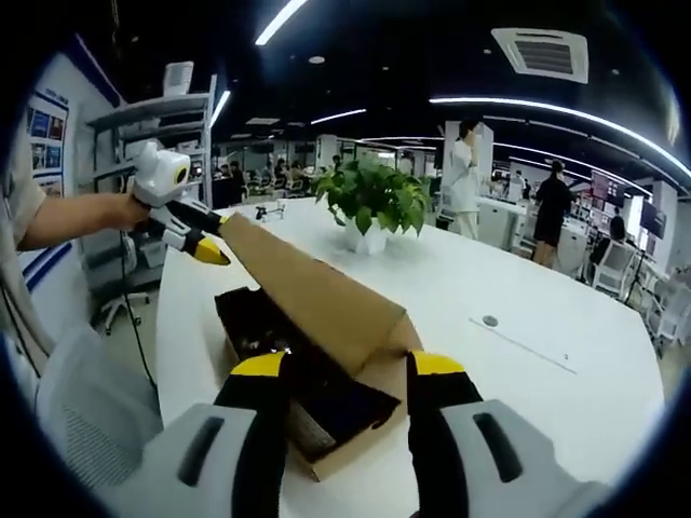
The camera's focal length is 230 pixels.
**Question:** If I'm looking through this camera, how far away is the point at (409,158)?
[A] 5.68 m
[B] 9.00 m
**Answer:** A

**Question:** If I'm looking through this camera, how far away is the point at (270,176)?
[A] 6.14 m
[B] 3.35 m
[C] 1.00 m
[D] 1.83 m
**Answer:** A

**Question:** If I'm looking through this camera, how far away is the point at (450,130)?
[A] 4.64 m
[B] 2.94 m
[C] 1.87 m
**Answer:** A

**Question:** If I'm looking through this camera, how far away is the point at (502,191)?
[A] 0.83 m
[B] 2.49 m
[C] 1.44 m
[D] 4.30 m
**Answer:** D

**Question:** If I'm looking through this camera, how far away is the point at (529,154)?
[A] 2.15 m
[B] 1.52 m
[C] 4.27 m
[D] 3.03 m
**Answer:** C

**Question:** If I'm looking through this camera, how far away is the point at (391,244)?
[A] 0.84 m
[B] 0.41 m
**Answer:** A

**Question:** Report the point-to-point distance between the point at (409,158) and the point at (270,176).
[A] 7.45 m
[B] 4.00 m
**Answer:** B

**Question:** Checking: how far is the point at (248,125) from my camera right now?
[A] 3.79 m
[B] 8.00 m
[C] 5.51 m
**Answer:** C

